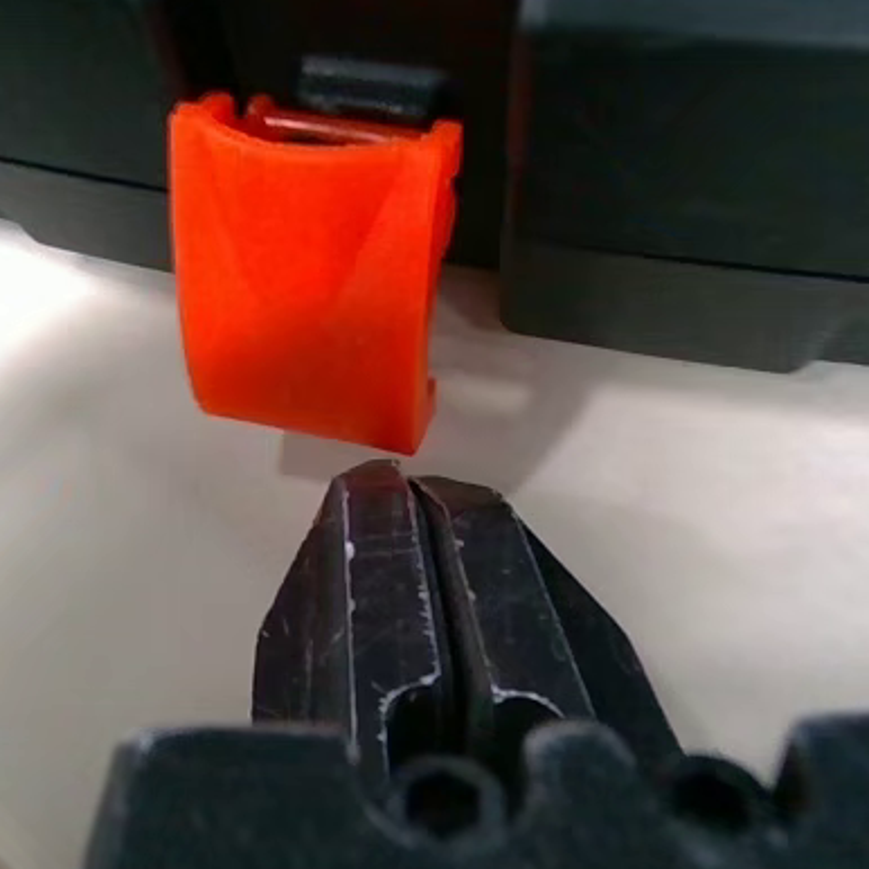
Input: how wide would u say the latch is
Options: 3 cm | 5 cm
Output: 3 cm
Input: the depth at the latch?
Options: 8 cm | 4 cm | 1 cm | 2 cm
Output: 8 cm
